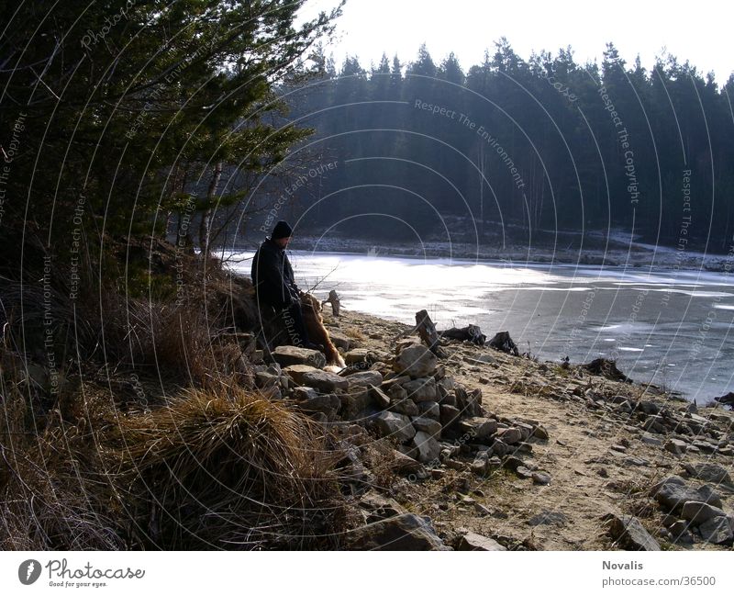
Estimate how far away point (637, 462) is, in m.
5.576
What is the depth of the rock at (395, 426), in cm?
509.8
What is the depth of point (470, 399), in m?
5.945
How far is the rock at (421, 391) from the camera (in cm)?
571.9
